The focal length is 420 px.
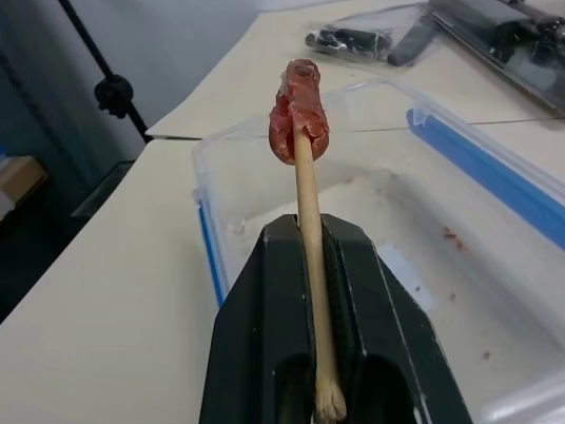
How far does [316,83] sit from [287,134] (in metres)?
0.04

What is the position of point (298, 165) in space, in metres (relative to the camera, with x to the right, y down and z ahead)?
(0.004, -0.013, 0.112)

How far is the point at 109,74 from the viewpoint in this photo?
28.96 inches

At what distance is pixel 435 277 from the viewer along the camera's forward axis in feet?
0.70

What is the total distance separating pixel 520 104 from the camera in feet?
1.02

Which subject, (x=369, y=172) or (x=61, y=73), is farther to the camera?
(x=61, y=73)

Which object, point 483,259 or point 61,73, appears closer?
point 483,259

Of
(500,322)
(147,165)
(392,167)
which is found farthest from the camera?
(147,165)

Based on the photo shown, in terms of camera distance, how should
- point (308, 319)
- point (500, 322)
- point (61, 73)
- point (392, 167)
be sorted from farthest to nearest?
point (61, 73) → point (392, 167) → point (500, 322) → point (308, 319)

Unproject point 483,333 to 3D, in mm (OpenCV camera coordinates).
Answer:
(89, 54, 185)

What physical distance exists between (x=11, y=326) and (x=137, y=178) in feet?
0.51

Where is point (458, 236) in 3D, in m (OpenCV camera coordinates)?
(0.095, 0.013, 0.227)

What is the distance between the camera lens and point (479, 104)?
32.4 centimetres

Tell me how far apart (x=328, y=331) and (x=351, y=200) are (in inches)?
8.06

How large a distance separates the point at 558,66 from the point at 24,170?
859 millimetres

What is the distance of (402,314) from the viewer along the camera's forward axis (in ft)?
0.21

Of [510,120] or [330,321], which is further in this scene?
[510,120]

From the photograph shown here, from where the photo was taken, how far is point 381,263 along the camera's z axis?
2.94 inches

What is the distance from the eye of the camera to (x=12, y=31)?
0.80 meters

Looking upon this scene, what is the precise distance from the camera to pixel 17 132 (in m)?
0.85

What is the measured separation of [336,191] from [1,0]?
2.988 ft

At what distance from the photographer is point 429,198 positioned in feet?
0.83

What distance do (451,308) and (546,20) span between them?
32.6 centimetres
